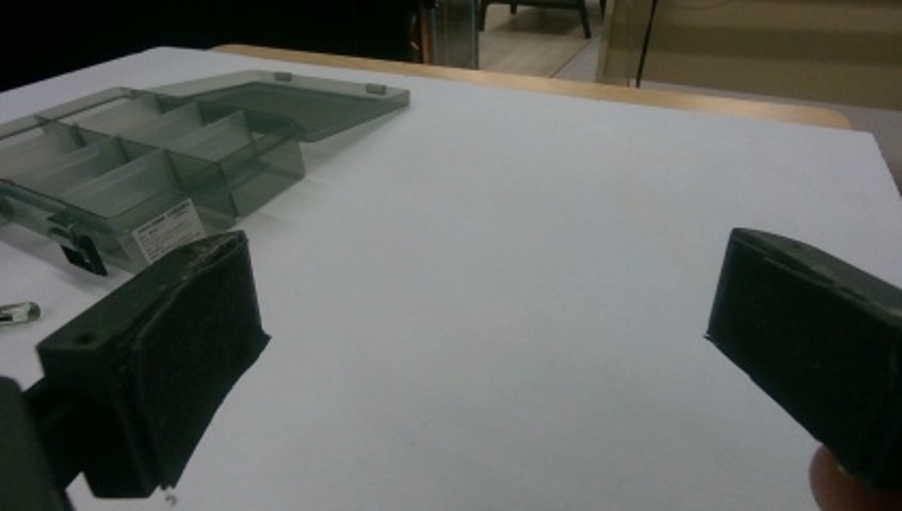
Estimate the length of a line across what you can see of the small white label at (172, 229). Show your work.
Actual size ≈ 3.3 cm
Endpoints: (138, 246), (197, 217)
Size in the image = sqrt((197 - 138)^2 + (246 - 217)^2) = 66 px
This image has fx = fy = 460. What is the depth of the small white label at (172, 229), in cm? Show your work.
Distance from the camera = focal length * actual size / size in the image = 460 * 3.3 / 66 = 23.0 cm
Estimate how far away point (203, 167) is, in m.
0.251
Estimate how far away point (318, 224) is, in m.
0.280
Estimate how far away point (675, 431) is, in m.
0.163
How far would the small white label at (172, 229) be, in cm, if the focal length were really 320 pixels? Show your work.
Distance from the camera = focal length * actual size / size in the image = 320 * 3.3 / 66 = 16.0 cm
